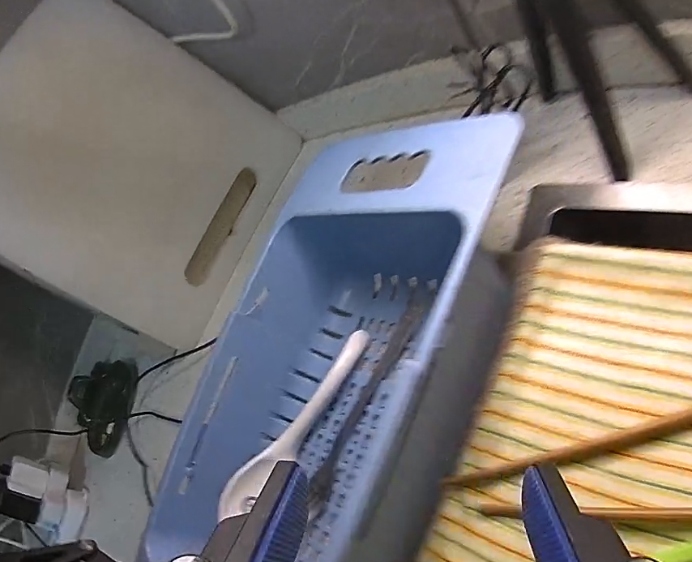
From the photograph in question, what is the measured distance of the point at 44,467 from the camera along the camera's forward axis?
567mm

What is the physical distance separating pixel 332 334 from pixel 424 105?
224mm

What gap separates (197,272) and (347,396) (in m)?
0.264

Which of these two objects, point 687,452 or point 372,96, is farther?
point 372,96

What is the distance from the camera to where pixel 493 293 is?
0.786 ft

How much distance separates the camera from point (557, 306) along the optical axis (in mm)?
222

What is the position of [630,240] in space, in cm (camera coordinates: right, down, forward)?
(15.8, -2.7, 24.9)

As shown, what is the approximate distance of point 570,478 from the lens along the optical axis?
0.181 meters

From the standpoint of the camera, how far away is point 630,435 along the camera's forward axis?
16.8cm

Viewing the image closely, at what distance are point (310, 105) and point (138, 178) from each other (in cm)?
19.4

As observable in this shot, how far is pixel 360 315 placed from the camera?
0.359m

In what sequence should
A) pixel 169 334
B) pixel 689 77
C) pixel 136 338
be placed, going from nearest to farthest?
pixel 689 77
pixel 169 334
pixel 136 338

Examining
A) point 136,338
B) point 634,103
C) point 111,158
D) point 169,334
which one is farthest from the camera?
point 136,338

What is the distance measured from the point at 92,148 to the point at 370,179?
0.309 m

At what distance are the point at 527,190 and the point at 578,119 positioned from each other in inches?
2.76

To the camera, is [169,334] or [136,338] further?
[136,338]

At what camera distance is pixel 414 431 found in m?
0.210

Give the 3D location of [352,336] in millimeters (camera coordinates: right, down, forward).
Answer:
(4, 38, 341)

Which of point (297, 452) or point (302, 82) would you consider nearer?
point (297, 452)

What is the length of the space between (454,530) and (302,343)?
0.634 ft

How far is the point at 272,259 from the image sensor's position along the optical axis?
354 millimetres

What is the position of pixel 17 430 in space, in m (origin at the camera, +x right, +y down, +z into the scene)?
(-0.505, 0.201, 0.615)

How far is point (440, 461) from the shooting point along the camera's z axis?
223 mm
